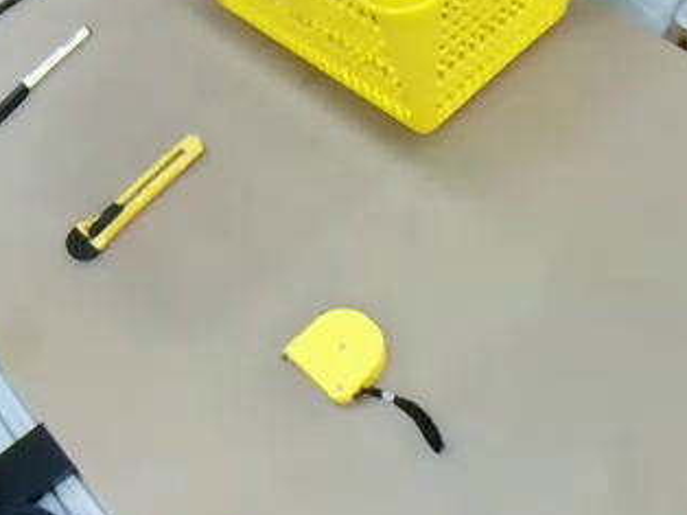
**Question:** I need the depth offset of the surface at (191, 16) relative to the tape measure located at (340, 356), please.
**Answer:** The depth of the surface at (191, 16) exceeds that of the tape measure located at (340, 356) by 22.9 cm.

